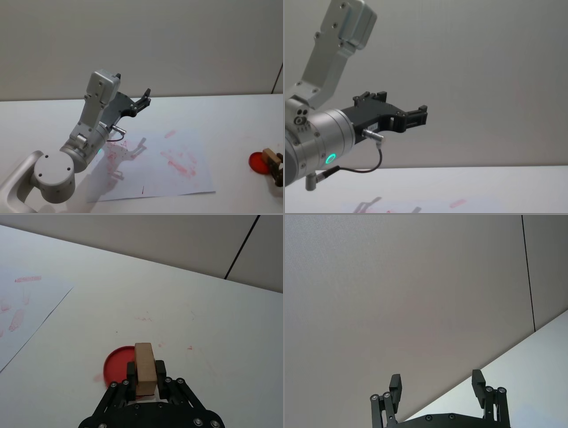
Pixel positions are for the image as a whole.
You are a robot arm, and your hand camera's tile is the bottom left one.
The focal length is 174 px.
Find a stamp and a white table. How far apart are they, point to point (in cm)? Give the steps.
Stamp: at (145, 368), depth ~ 16.2 cm
White table: at (199, 317), depth ~ 29.0 cm
Gap across the image ~ 10.5 cm
Depth gap = 29.0 - 16.2 = 12.8 cm
Straight-line distance = sqrt(gap across the image**2 + depth gap**2) = sqrt(10.5**2 + 12.8**2) = 16.6 cm
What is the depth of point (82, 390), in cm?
19.7
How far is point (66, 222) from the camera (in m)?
0.403
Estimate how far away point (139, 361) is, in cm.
16.7
